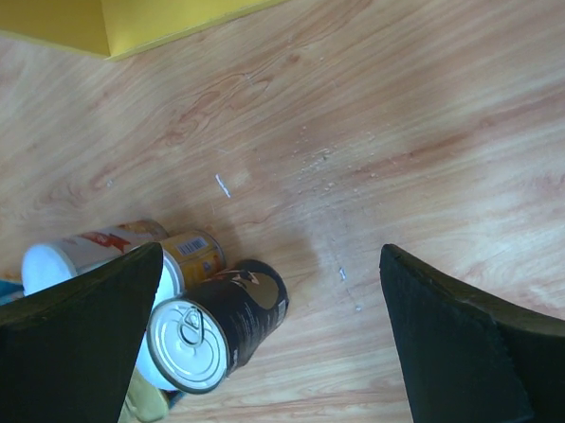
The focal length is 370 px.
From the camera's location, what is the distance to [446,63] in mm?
265

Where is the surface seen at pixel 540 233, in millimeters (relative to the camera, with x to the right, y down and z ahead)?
(183, 15, 258)

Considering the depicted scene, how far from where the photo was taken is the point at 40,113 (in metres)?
0.458

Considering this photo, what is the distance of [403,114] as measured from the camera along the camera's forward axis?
0.283 meters

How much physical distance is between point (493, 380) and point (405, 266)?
52 millimetres

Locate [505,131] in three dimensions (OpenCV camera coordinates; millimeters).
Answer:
(158, -57, 256)

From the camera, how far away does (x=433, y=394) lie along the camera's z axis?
9.7 centimetres

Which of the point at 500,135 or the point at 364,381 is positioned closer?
the point at 500,135

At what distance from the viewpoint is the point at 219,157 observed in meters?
0.359

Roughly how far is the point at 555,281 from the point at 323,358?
20.0 centimetres

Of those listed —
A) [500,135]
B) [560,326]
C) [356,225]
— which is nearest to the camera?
[560,326]

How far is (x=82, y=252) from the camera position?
0.315 metres

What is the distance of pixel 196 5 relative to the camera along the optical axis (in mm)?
334

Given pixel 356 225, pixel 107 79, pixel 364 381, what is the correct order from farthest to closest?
pixel 107 79
pixel 364 381
pixel 356 225

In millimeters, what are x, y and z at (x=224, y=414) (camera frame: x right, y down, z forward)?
(-65, 225, 412)

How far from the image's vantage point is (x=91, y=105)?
41.9cm

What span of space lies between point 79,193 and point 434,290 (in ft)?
1.512

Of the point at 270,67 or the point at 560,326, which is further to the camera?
the point at 270,67

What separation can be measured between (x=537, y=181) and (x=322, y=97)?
17.1cm

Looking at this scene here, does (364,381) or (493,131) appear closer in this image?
(493,131)

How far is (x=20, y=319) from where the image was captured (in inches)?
2.99

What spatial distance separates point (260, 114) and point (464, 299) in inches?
10.85

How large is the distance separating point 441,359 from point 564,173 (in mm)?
226
